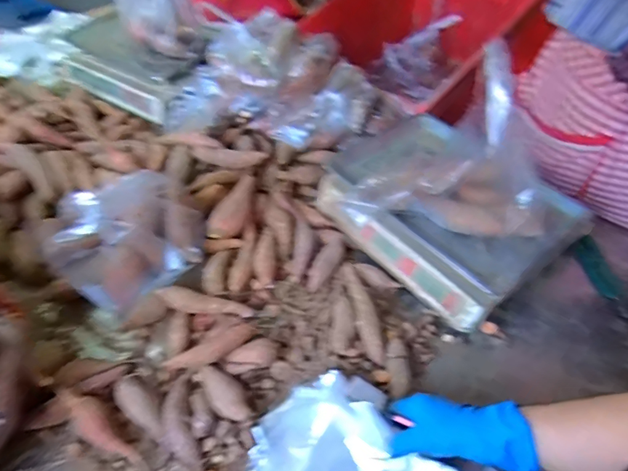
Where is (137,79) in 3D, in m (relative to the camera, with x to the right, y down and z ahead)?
(-0.371, -0.328, 0.980)

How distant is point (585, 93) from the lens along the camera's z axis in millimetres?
717

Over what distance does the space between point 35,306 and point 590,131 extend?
0.886m

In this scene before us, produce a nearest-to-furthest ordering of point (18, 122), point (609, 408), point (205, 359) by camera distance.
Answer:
point (609, 408) < point (205, 359) < point (18, 122)

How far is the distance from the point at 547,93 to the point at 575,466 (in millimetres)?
619

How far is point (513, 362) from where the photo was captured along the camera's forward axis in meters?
0.638

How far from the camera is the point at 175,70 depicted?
3.253ft

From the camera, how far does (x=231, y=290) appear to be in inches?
26.62

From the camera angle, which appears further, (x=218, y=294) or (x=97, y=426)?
(x=218, y=294)

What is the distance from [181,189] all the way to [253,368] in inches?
12.35

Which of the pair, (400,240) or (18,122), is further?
(18,122)

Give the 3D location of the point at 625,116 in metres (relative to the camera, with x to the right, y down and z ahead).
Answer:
(0.455, -0.173, 0.681)

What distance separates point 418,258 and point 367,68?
3.026ft

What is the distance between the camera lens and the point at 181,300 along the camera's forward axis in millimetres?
645

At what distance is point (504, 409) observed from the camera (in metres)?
0.452

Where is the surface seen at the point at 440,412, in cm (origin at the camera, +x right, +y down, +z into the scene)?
(13.4, 18.7, 49.5)

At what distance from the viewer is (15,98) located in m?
1.005

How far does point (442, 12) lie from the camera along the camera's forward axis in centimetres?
144.2

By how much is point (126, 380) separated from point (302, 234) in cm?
32.9

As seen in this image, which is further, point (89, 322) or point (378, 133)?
point (378, 133)

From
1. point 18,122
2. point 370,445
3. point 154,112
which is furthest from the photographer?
point 154,112

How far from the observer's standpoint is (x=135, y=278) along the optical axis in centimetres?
68.0

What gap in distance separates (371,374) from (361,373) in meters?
0.013
